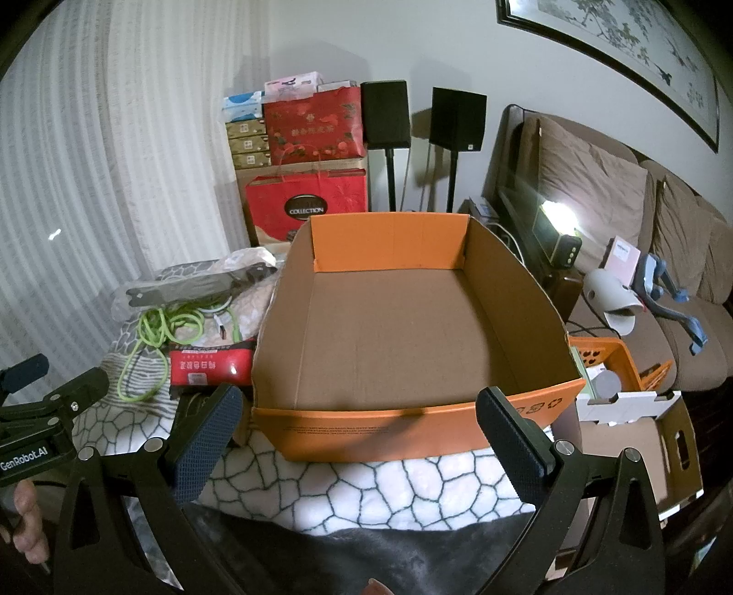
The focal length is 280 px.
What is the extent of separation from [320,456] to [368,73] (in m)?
1.182

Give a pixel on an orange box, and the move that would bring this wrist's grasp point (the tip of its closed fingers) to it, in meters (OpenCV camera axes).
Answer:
(413, 430), offset (0.034, 0.045, 0.038)

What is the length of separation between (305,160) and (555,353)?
2.487ft

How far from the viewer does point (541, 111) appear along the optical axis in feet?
2.493

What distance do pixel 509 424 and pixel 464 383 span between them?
208mm

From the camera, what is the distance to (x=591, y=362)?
39.2cm

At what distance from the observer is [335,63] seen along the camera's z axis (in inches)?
31.17

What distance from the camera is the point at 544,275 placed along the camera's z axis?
0.482 metres

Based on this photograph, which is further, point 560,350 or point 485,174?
point 485,174

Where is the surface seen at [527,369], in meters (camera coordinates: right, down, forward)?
(0.171, 0.066, 0.246)

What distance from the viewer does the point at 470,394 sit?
0.259 metres

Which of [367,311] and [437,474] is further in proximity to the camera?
[367,311]

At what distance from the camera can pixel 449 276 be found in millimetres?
415

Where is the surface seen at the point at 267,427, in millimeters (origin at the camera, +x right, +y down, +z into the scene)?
(-58, 78, 161)

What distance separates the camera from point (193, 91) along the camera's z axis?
407 millimetres

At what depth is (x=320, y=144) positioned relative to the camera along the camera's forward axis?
686 millimetres

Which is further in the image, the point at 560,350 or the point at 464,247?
the point at 464,247

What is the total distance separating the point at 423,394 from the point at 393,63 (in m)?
1.129
